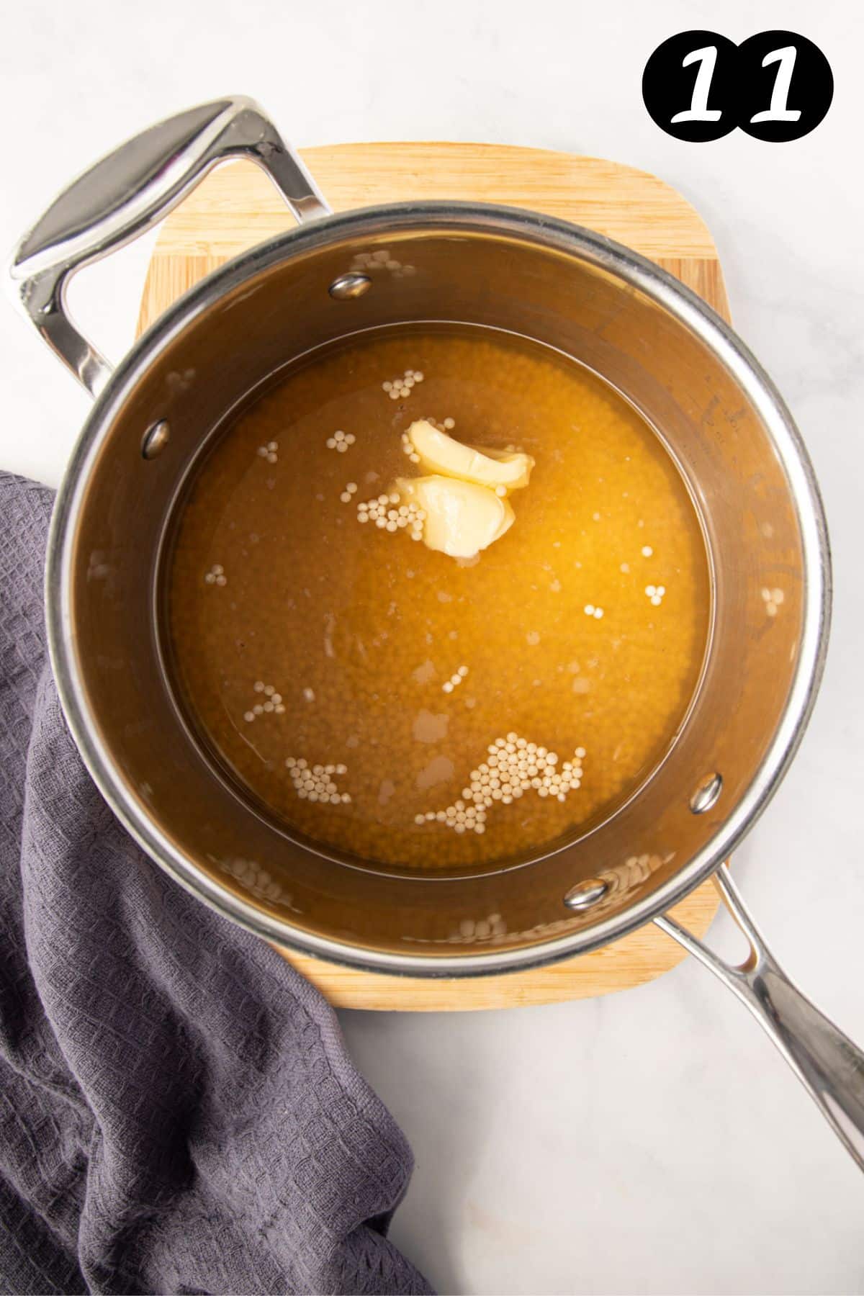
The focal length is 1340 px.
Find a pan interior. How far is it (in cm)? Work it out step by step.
Pixel: (526, 306)
Opposite edges: (65, 690), (806, 477)
Apparent span = √((806 − 65)² + (690 − 477)²) = 771 px
True span ≈ 19.9 cm
Distance = focal length × true span / apparent span = 1340 × 19.9 / 771 = 34.6 cm
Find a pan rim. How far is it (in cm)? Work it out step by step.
Pixel: (635, 280)
Opposite edges: (117, 811), (758, 364)
Apparent span = √((758 − 117)² + (811 − 364)²) = 781 px
True span ≈ 18.5 cm
Distance = focal length × true span / apparent span = 1340 × 18.5 / 781 = 31.7 cm
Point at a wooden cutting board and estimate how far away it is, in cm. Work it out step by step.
Pixel: (508, 183)
Opposite edges: (424, 144), (534, 999)
Apparent span = √((534 − 424)² + (999 − 144)²) = 862 px
True span ≈ 24.0 cm
Distance = focal length × true span / apparent span = 1340 × 24.0 / 862 = 37.3 cm
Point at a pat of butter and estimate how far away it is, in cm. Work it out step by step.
Pixel: (469, 459)
Opposite edges: (411, 440), (528, 479)
Apparent span = √((528 − 411)² + (479 − 440)²) = 123 px
True span ≈ 3.4 cm
Distance = focal length × true span / apparent span = 1340 × 3.4 / 123 = 37.0 cm
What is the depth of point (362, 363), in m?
0.38
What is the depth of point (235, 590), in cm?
38.0
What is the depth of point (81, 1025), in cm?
39.0
